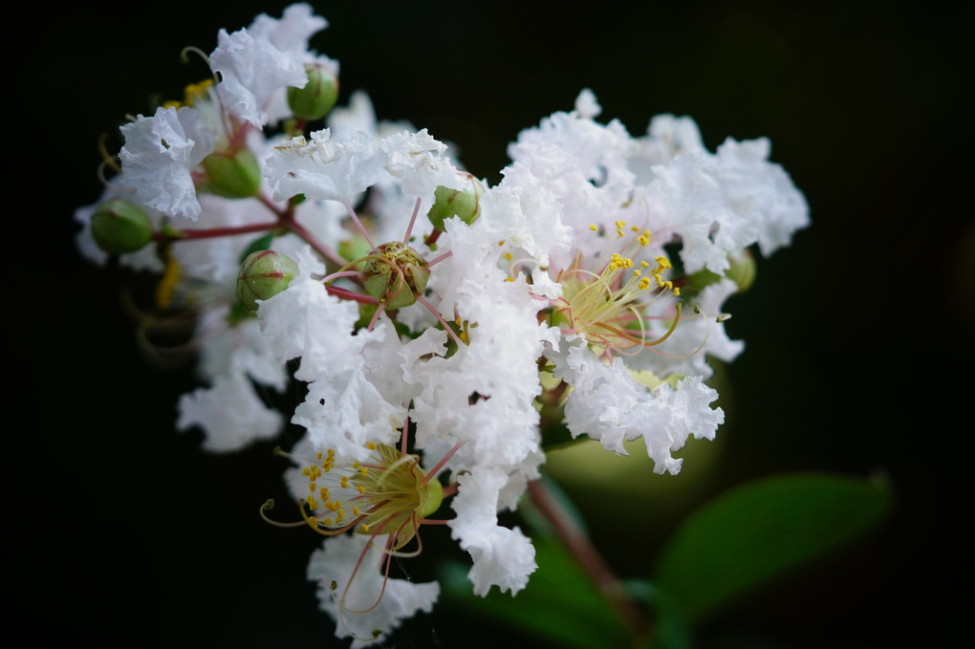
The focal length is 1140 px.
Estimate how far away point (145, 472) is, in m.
0.21
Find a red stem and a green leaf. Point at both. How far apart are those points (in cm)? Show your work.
Red stem: pixel (589, 556), depth: about 16.1 cm
Green leaf: pixel (763, 535), depth: about 16.3 cm
Difference in the image plane: about 2.5 cm
Depth difference = 16.3 - 16.1 = 0.2 cm
Distance = sqrt(difference in the image plane^2 + depth difference^2) = sqrt(2.5^2 + 0.2^2) = 2.5 cm
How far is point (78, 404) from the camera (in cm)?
20.8
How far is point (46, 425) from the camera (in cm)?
20.3
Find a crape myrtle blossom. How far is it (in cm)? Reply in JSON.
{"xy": [636, 267], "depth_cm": 12.9}
